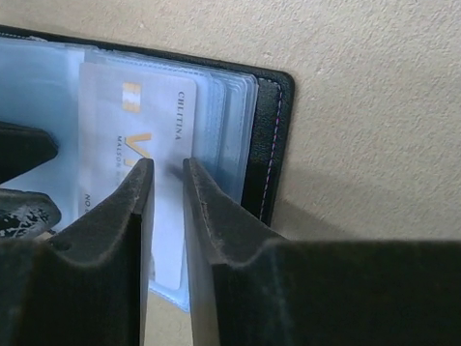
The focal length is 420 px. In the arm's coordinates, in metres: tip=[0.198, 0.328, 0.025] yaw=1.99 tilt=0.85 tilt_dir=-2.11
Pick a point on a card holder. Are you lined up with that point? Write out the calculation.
Card holder: at (277, 88)
Going straight down, the gripper lands at: (177, 162)
Gap right in the picture ≈ 0.035 m
Gap up in the picture ≈ 0.029 m
Picture right, in the arm's axes = (cos(yaw), sin(yaw)) = (cos(1.99), sin(1.99)) = (-0.407, 0.913)
Picture up, in the arm's axes = (-sin(yaw), cos(yaw)) = (-0.913, -0.407)
Move = gap right × picture right + gap up × picture up = 0.035 × (-0.407, 0.913) + 0.029 × (-0.913, -0.407) = (-0.041, 0.020) m
Target = tip + move = (0.198, 0.328) + (-0.041, 0.020) = (0.157, 0.348) m
Length of the move = √((-0.041)² + 0.020²) = 0.046 m
Lined up (within 0.02 m)? 0.046 ≥ 0.02, so no
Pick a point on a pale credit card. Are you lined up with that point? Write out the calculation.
Pale credit card: at (138, 104)
Going straight down, the gripper lands at: (177, 162)
Gap right in the picture ≈ -0.016 m
Gap up in the picture ≈ 0.020 m
Picture right, in the arm's axes = (cos(yaw), sin(yaw)) = (cos(1.99), sin(1.99)) = (-0.407, 0.913)
Picture up, in the arm's axes = (-sin(yaw), cos(yaw)) = (-0.913, -0.407)
Move = gap right × picture right + gap up × picture up = -0.016 × (-0.407, 0.913) + 0.020 × (-0.913, -0.407) = (-0.012, -0.023) m
Target = tip + move = (0.198, 0.328) + (-0.012, -0.023) = (0.186, 0.305) m
Length of the move = √((-0.012)² + (-0.023)²) = 0.026 m
Lined up (within 0.02 m)? 0.026 ≥ 0.02, so no
